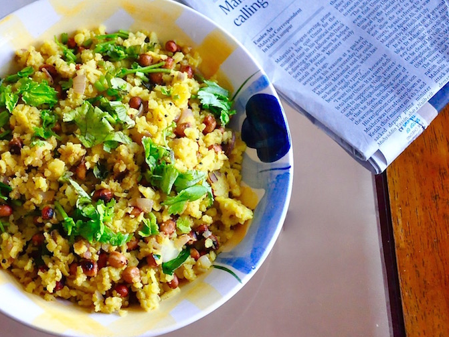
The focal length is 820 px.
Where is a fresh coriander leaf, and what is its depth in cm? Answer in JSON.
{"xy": [90, 124], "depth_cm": 46.3}
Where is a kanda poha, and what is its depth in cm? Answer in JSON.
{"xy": [104, 169], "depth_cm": 46.7}
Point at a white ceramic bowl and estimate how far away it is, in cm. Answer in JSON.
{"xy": [114, 17], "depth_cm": 50.9}
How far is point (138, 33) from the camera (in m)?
0.509
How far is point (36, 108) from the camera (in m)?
0.473
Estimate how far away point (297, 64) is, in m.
0.569
